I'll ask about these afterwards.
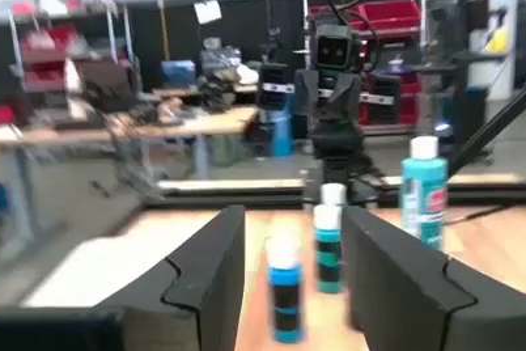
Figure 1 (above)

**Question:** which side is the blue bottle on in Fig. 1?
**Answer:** right

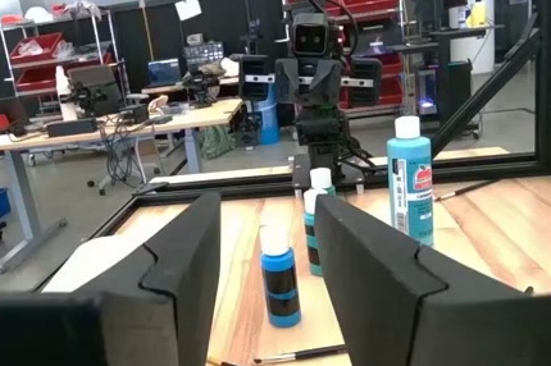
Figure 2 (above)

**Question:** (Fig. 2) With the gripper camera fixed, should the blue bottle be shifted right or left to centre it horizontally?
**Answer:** left

